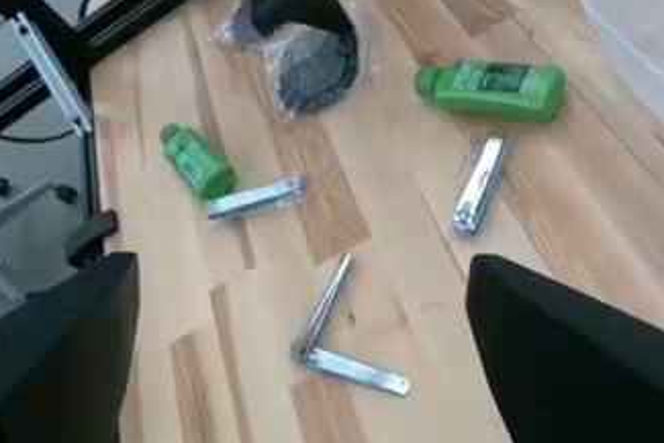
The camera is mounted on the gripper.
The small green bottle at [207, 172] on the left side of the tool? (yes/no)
Yes.

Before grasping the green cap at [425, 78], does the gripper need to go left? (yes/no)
No.

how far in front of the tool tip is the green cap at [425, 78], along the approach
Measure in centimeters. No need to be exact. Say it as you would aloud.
Thirty-eight centimetres.

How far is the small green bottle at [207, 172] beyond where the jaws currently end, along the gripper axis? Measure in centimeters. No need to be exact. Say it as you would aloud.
Forty-two centimetres.

